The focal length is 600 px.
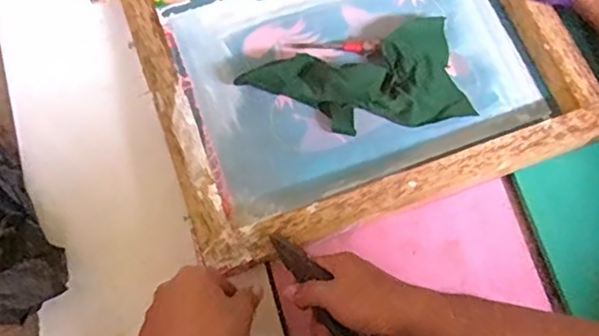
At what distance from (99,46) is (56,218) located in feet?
0.68

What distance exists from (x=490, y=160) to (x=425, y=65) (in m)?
0.13

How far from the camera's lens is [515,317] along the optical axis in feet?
1.48

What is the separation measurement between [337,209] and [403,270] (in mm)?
96

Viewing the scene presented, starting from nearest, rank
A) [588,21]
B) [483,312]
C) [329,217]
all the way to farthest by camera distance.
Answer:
1. [483,312]
2. [329,217]
3. [588,21]

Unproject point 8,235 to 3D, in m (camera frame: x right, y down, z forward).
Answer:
(-0.291, 0.068, 0.589)

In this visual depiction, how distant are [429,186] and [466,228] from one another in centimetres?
6.7

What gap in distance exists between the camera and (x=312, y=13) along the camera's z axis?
72.5cm

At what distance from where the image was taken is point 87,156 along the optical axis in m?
0.64

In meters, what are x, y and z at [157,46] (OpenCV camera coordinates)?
(-0.157, -0.135, 0.663)

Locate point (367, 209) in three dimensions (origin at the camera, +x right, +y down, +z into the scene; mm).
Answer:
(69, 43, 609)

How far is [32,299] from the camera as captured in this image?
522 mm

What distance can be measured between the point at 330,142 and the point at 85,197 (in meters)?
0.27

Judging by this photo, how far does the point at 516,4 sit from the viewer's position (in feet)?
2.32

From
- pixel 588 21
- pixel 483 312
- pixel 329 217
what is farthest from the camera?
pixel 588 21

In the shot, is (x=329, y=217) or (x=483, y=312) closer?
(x=483, y=312)

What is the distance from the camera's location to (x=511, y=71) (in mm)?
706

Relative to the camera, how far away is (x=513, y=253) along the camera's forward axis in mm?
630

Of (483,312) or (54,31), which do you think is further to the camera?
(54,31)

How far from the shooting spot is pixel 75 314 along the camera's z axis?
0.58 metres

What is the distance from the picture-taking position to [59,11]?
0.70m

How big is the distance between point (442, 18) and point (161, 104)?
1.106ft
